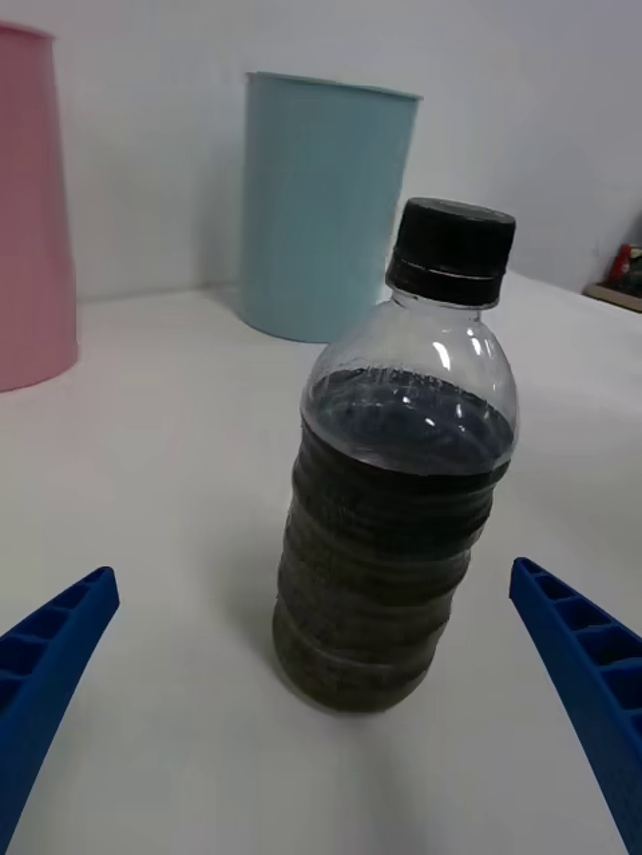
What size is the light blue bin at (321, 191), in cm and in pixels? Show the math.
Actual size: about 21.6 cm
Opposite edges: (295, 338), (334, 83)
Apparent size = sqrt((334 - 295)^2 + (338 - 83)^2) = 258 px
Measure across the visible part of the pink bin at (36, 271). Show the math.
Actual size: about 22.0 cm
Opposite edges: (38, 32), (38, 381)
Apparent size = 381 - 32 = 349 px
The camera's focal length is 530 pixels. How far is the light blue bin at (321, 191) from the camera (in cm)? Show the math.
Distance from the camera = focal length * actual size / apparent size = 530 * 21.6 / 258 = 44.4 cm
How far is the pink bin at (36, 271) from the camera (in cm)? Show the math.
Distance from the camera = focal length * actual size / apparent size = 530 * 22.0 / 349 = 33.4 cm
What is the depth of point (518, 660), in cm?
23.7
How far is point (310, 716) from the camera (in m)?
0.203
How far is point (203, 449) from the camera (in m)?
0.346
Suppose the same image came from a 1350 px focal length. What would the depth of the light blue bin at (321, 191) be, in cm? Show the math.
Distance from the camera = focal length * actual size / apparent size = 1350 * 21.6 / 258 = 113.0 cm
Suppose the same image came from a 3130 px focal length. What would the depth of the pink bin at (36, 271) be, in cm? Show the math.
Distance from the camera = focal length * actual size / apparent size = 3130 * 22.0 / 349 = 197.3 cm
